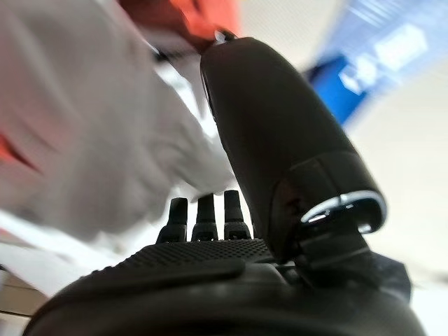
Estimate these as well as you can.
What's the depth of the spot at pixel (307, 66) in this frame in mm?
174 millimeters
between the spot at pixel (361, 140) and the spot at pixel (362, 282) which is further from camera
the spot at pixel (361, 140)
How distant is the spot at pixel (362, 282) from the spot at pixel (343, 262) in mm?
5 millimeters
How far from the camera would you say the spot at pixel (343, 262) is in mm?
46 millimeters
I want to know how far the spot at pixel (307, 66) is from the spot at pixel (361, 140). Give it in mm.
98 millimeters
